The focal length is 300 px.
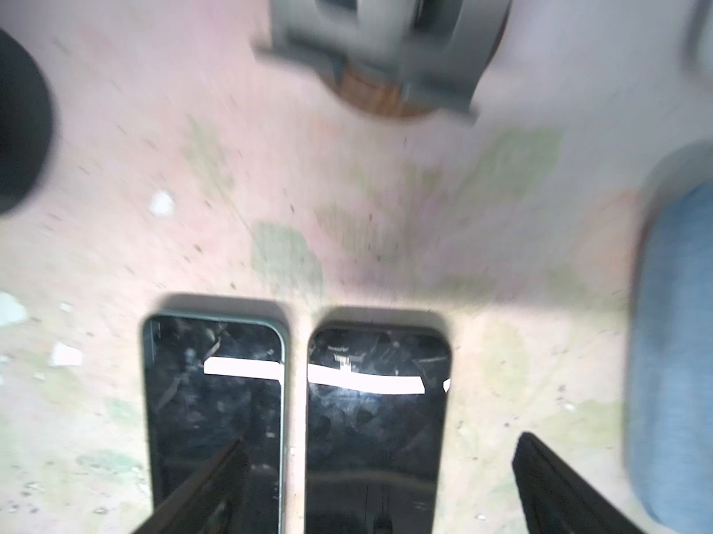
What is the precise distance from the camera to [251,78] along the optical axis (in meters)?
0.143

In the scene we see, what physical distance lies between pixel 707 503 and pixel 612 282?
107 millimetres

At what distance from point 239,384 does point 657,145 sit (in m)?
0.228

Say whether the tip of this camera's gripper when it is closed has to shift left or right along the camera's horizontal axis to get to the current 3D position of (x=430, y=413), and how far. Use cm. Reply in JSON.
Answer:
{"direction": "right", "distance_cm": 3.2}

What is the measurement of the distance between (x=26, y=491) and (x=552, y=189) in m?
0.324

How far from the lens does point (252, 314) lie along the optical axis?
0.159 meters

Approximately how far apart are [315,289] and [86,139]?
0.124 meters

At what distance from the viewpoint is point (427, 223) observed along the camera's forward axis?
146 mm

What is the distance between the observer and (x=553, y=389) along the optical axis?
0.152 m

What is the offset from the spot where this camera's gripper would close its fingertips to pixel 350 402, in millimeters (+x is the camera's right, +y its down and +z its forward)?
(-8, 11, 60)

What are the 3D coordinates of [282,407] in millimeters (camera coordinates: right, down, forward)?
(-37, 68, 155)

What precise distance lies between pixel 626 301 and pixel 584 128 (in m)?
0.083

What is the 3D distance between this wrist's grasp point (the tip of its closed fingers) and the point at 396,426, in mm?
66

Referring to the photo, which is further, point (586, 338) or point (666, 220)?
point (586, 338)

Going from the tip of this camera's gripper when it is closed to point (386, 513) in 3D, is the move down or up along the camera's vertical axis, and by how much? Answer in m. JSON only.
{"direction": "down", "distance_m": 0.075}

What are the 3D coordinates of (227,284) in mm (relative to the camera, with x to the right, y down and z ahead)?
(-64, 9, 157)

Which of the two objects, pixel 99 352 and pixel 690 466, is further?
pixel 99 352

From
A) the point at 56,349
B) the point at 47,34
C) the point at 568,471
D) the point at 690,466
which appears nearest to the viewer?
the point at 568,471

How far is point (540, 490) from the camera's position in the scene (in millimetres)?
72

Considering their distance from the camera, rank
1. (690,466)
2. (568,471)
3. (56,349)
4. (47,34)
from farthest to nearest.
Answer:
(56,349)
(47,34)
(690,466)
(568,471)

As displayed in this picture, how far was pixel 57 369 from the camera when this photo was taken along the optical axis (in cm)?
16.9

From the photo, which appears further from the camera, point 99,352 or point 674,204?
point 99,352

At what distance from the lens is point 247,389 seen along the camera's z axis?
155 millimetres

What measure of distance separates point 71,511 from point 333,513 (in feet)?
0.502

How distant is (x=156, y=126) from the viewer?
0.149 meters

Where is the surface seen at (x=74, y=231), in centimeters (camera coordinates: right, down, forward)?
(-13.7, -1.6, 15.8)

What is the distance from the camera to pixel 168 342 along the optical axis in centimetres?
15.3
